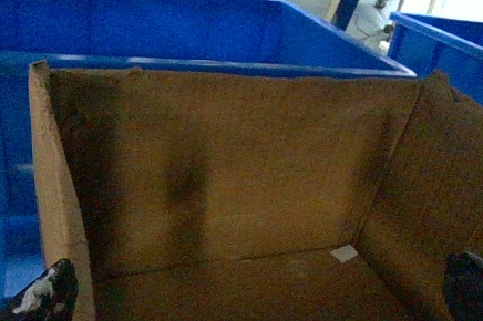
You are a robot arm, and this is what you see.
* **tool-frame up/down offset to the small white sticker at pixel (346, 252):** 24.0 cm down.
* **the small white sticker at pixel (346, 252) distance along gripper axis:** 28.0 cm.
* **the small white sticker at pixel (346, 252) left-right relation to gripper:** Right.
